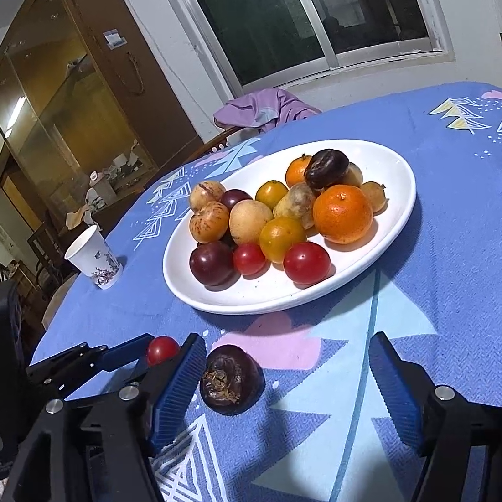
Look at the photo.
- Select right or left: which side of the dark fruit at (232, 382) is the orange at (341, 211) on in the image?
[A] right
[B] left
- [A] right
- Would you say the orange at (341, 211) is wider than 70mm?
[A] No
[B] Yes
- [A] No
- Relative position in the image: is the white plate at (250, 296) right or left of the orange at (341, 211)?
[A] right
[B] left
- [B] left
